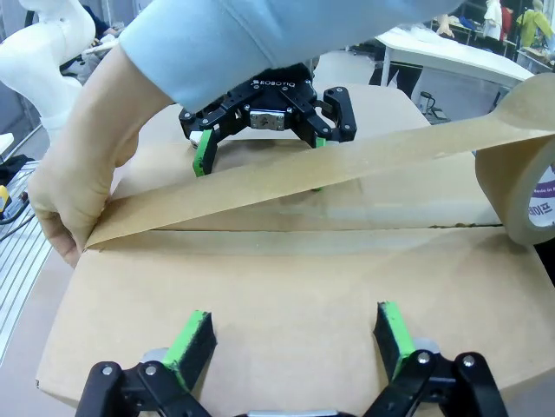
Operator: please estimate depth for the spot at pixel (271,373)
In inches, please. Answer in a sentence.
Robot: Looking through the camera, the spot at pixel (271,373) is about 5.1 inches away.
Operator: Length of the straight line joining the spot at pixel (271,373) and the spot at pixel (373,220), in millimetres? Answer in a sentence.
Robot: The spot at pixel (373,220) lies at a distance from the spot at pixel (271,373) of about 131 millimetres.
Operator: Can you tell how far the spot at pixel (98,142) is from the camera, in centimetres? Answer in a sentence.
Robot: Looking through the camera, the spot at pixel (98,142) is about 16.0 centimetres away.
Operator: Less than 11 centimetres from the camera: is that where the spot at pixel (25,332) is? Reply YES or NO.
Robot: NO
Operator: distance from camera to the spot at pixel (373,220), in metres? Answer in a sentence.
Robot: From the viewpoint of this photo, the spot at pixel (373,220) is 0.215 metres away.
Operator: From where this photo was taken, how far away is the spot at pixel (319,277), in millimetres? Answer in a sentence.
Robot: From where the picture was taken, the spot at pixel (319,277) is about 169 millimetres away.
